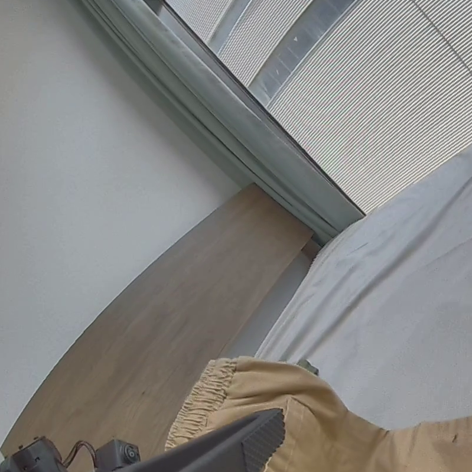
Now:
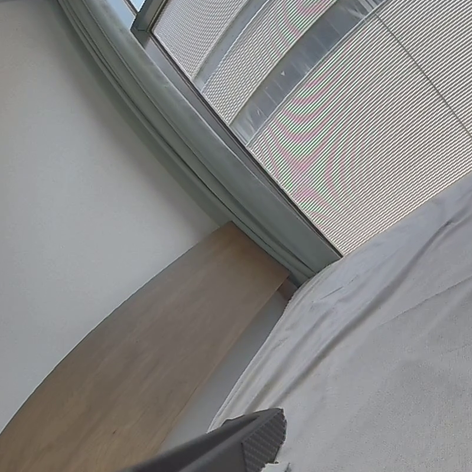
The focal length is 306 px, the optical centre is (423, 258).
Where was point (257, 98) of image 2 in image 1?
[270, 64]
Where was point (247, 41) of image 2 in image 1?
[264, 2]
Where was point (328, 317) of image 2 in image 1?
[357, 271]
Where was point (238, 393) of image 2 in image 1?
[268, 347]
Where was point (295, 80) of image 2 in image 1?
[315, 38]
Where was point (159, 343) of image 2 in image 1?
[187, 304]
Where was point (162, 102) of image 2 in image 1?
[180, 68]
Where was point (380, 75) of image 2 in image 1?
[402, 30]
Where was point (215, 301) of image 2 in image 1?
[241, 262]
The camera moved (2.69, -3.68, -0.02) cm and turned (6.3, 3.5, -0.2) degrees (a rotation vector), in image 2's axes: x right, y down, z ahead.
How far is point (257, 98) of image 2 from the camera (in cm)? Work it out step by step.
Match in image 1: (270, 64)
Lens distortion: too large to triangulate
Estimated depth ≈ 115.9 cm
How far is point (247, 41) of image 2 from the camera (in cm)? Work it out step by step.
Match in image 1: (264, 2)
Lens distortion: too large to triangulate
Estimated depth ≈ 104.2 cm
